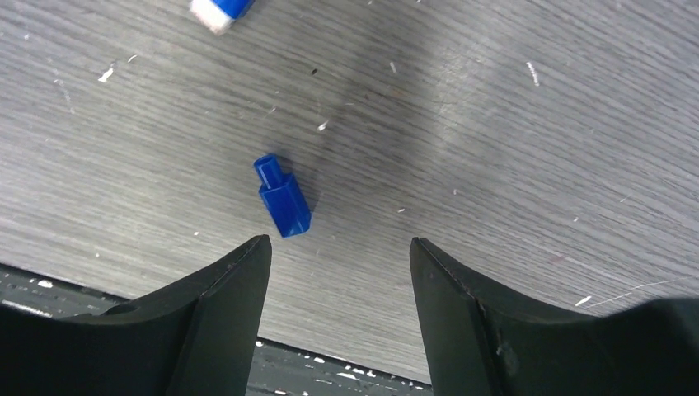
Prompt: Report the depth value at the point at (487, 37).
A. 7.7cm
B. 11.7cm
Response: B

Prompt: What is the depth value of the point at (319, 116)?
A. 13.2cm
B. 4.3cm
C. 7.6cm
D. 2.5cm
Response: A

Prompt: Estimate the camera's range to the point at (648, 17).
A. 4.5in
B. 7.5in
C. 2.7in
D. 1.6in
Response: A

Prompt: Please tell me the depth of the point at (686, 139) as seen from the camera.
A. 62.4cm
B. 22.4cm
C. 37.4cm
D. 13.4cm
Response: D

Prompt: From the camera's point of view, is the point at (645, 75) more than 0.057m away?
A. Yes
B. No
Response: A

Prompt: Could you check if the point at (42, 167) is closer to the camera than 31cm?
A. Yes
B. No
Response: A

